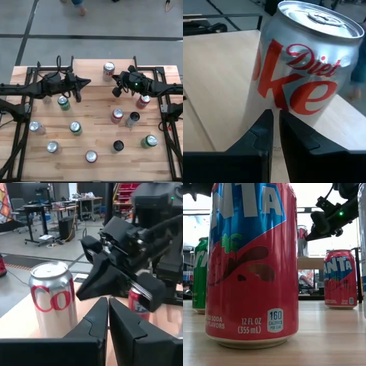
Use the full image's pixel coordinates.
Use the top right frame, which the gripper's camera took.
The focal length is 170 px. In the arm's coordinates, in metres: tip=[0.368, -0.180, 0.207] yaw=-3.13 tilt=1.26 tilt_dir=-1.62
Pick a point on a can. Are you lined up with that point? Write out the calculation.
Can: pixel (306, 76)
Going straight down, the gripper lands at: (262, 167)
Offset right in the picture ≈ 0.011 m
Offset up in the picture ≈ 0.014 m
Picture right, in the arm's axes = (cos(yaw), sin(yaw)) = (cos(-3.13), sin(-3.13)) = (-1.000, -0.012)
Picture up, in the arm's axes = (-sin(yaw), cos(yaw)) = (0.012, -1.000)
Move = offset right × picture right + offset up × picture up = 0.011 × (-1.000, -0.012) + 0.014 × (0.012, -1.000) = (-0.011, -0.014) m
Goal = tip + move = (0.368, -0.180) + (-0.011, -0.014) = (0.357, -0.194) m
Length of the move = √((-0.011)² + (-0.014)²) = 0.018 m
Lined up (within 0.02 m)? 0.018 < 0.02, so yes
